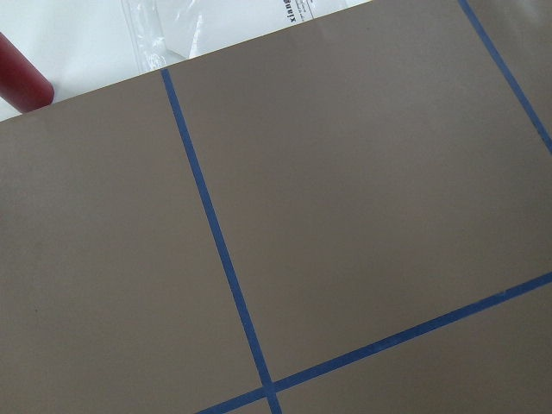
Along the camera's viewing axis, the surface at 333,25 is 52.1 cm out.
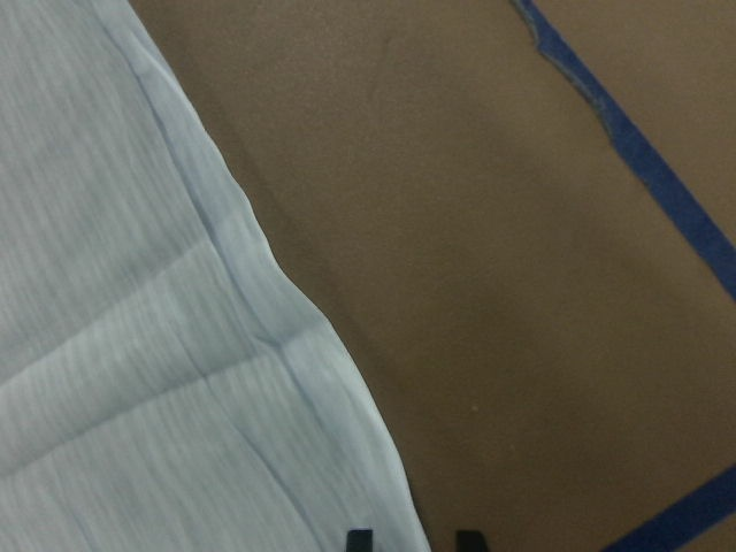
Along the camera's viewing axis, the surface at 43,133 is 19.7 cm out.
